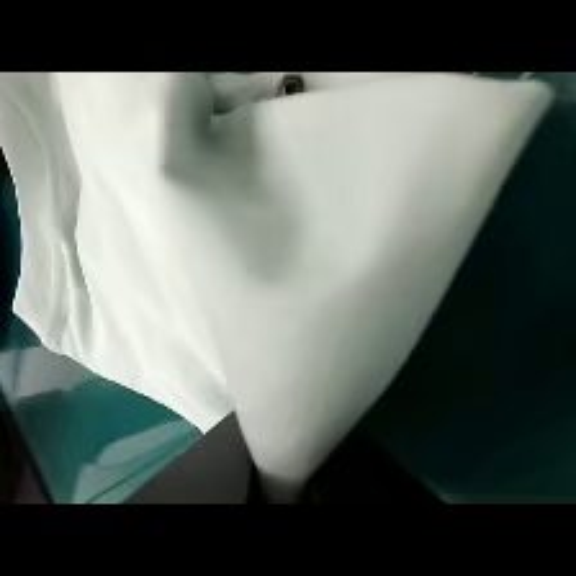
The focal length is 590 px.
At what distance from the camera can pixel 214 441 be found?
0.430 feet

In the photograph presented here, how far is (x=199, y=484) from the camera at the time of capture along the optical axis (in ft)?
0.361

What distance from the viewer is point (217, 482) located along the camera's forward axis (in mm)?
112
